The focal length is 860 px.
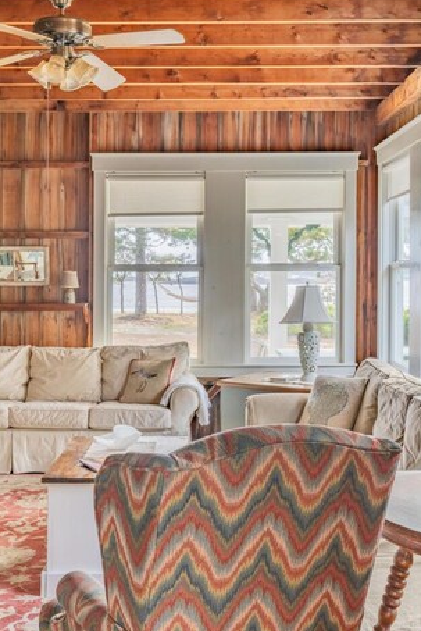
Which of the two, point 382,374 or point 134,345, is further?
point 134,345

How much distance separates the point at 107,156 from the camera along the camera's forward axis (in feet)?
24.3

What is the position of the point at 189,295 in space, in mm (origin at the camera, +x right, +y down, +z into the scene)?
(-184, -188, 7667)

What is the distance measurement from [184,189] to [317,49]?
225 centimetres

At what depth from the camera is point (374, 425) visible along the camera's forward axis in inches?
189

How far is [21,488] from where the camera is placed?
5.95m

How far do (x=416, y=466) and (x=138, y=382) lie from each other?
3081 mm

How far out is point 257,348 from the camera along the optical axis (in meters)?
7.70

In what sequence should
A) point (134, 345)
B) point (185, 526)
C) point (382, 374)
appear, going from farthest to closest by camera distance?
1. point (134, 345)
2. point (382, 374)
3. point (185, 526)

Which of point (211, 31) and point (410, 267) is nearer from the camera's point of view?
point (211, 31)

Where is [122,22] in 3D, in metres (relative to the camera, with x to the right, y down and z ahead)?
(-0.49, -1.64, 4.68)

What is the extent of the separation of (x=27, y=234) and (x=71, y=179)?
0.61 meters

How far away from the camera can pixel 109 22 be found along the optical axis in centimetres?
468

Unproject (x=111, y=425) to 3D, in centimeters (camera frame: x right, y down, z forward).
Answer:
(-71, 78, 638)

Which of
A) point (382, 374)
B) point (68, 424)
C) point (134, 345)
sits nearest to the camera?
point (382, 374)

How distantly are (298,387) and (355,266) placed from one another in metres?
1.99

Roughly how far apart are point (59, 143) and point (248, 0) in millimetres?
3214

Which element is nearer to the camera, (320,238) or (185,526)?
(185,526)

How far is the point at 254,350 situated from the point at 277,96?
225 cm

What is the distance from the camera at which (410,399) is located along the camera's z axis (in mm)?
4312

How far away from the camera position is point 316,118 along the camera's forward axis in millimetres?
7506

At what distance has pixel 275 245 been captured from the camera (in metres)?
7.65

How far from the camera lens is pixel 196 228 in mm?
7590
